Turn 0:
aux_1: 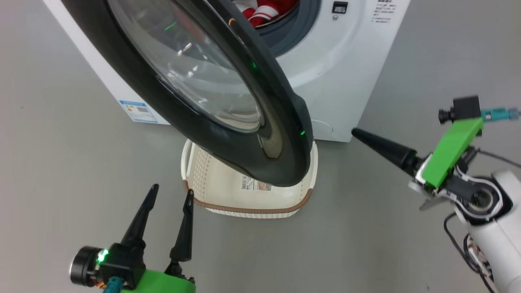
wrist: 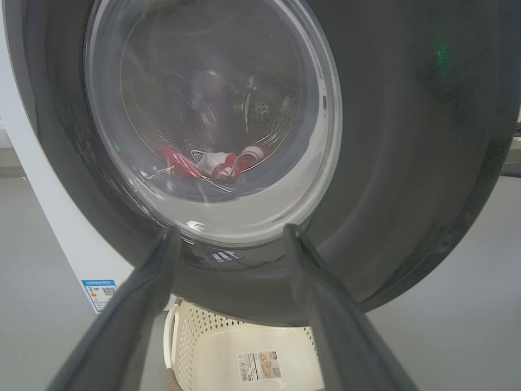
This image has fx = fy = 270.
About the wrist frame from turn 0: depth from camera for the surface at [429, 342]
Approx. 21.8 in.
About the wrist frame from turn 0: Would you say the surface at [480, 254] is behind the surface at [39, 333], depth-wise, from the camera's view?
Yep.
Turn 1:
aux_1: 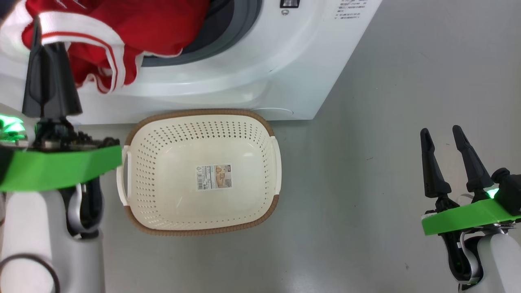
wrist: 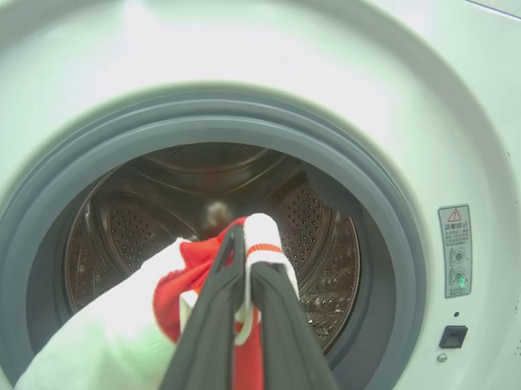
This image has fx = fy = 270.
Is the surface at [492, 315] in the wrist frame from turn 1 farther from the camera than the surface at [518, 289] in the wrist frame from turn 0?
Nope.
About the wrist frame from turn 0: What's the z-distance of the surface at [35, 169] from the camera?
Approx. 13.8 in.
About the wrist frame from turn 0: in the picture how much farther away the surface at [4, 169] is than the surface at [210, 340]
Approx. 15.6 in.
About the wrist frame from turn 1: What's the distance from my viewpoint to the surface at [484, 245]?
Approx. 7.0 in.
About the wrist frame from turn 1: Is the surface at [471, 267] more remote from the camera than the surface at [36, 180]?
Yep.
